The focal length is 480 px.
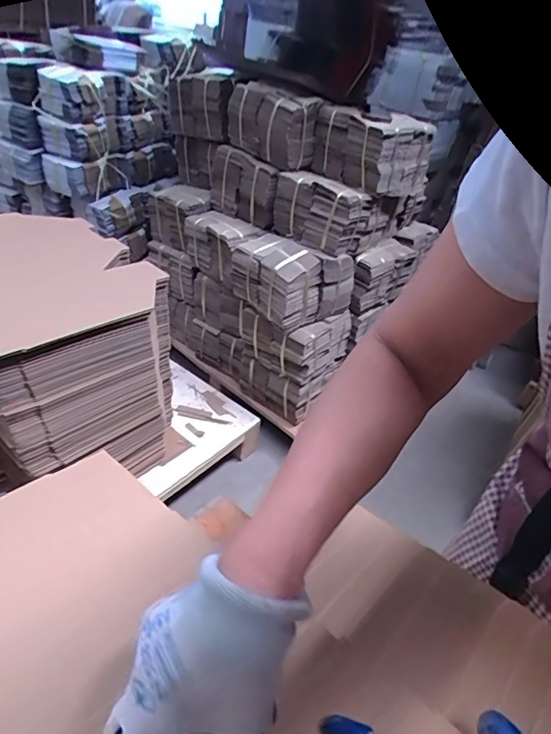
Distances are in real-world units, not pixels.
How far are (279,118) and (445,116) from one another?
0.946 meters

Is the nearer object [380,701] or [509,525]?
[380,701]

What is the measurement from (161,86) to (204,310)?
0.932 meters

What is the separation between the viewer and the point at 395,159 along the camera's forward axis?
132.6cm

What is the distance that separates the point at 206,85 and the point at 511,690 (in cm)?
170.9

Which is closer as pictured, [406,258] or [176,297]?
[406,258]

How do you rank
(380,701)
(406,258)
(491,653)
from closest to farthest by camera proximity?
(380,701) → (491,653) → (406,258)

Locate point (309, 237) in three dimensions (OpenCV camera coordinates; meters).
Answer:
(0.098, -0.375, 1.394)

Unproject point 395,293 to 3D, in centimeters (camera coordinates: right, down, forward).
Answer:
(39.9, -24.3, 159.9)

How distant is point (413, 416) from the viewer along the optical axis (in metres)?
0.379

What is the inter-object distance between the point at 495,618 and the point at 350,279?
44.14 inches

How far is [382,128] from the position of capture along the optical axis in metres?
1.281

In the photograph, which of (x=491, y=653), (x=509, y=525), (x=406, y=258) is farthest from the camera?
(x=406, y=258)

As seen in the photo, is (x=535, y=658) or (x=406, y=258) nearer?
(x=535, y=658)

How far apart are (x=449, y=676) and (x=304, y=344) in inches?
42.15

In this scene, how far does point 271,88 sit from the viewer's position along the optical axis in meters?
1.410

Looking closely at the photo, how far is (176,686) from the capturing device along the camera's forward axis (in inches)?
9.89

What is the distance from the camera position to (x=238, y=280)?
1465mm

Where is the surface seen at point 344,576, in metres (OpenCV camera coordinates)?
(0.062, 0.189, 0.435)

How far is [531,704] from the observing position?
13.75 inches

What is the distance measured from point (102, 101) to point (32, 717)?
188.9 cm

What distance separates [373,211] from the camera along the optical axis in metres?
1.395

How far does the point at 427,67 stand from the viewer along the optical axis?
182.2 centimetres
